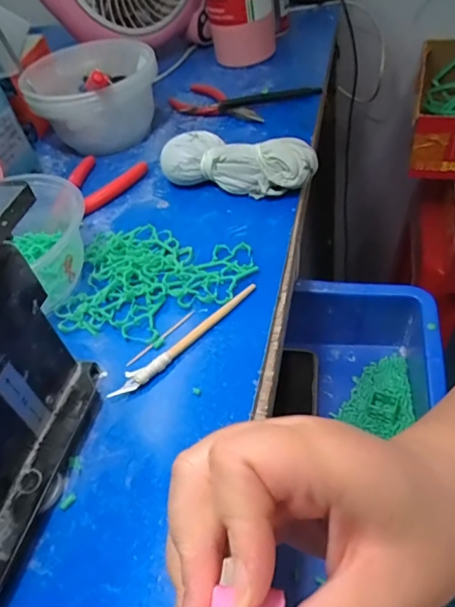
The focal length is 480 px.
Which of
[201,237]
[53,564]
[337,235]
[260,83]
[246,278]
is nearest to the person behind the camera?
[53,564]

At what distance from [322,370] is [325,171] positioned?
1.892 ft

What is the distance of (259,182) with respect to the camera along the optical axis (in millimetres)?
396

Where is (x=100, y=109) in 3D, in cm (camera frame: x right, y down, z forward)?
(-12.2, -18.6, 45.8)

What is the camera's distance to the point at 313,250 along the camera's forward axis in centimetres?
102.8

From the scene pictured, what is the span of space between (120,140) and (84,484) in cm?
35.8

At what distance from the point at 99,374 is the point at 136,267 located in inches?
3.47

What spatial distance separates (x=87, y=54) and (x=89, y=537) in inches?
17.95

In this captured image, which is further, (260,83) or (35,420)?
(260,83)

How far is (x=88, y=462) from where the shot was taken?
27.0 cm

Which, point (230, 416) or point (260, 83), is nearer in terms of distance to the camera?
point (230, 416)

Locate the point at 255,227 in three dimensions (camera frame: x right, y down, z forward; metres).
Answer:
(0.023, -0.061, 0.384)

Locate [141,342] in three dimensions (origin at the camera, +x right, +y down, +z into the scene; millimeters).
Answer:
(-57, 26, 320)

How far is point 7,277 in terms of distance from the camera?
0.761 feet

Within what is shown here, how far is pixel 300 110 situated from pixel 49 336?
371 mm

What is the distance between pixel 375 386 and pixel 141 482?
9.66 inches

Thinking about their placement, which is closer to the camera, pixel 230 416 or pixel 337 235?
pixel 230 416

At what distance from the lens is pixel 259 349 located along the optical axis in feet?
0.999

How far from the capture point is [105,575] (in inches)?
9.06

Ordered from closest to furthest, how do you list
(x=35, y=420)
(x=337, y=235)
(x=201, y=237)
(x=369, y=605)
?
(x=369, y=605) → (x=35, y=420) → (x=201, y=237) → (x=337, y=235)

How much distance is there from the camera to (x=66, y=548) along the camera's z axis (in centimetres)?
24.1

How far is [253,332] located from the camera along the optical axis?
314 millimetres

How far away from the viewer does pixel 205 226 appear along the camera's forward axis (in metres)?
0.396
